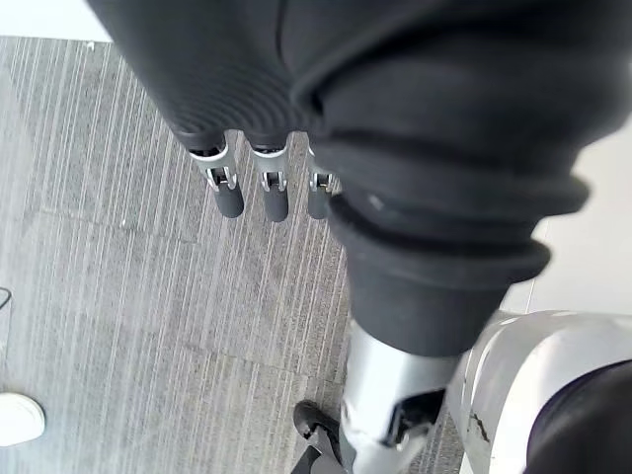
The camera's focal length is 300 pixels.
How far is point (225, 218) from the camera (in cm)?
61.9
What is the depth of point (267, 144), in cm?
11.9
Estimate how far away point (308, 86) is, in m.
0.061
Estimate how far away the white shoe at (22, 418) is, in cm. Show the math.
Real span ≈ 10.5 cm
Opposite edges: (22, 395), (22, 441)
Span in pixels = 441 - 395 = 46 px
Distance from the camera = focal length · real span / span in pixels = 300 · 10.5 / 46 = 68.5 cm
